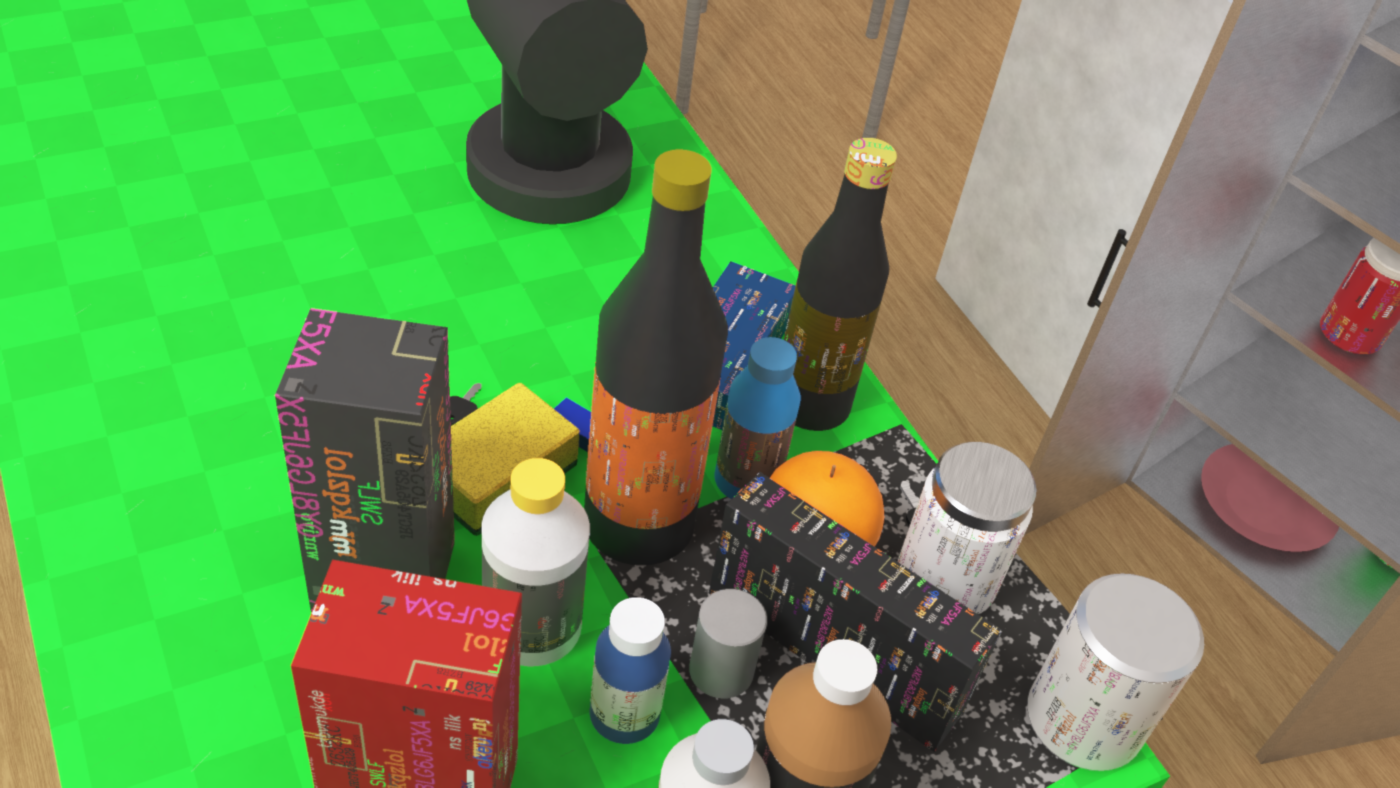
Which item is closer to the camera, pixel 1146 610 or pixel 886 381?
pixel 1146 610

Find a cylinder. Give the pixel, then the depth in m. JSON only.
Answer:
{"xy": [727, 643], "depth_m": 0.819}

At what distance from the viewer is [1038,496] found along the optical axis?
2.062 m

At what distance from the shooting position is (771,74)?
291.9 cm

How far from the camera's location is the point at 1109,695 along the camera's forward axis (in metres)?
0.796

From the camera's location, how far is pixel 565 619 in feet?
2.759

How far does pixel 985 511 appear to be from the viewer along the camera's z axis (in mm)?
846

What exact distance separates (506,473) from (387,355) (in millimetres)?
183

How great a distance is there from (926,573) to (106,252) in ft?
2.180

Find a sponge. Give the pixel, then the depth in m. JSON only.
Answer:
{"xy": [503, 447], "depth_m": 0.933}

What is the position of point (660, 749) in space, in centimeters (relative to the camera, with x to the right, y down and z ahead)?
(-2.4, 21.3, 83.5)

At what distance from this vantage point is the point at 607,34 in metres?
1.045

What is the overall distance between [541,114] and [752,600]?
0.436 m

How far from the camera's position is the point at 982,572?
87.9cm

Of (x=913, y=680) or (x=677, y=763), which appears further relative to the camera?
(x=913, y=680)

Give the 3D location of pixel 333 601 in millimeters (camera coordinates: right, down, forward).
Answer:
(-179, 101, 681)

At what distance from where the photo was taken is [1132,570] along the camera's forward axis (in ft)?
6.951

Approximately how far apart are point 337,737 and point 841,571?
0.299 m

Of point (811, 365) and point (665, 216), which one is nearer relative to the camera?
point (665, 216)
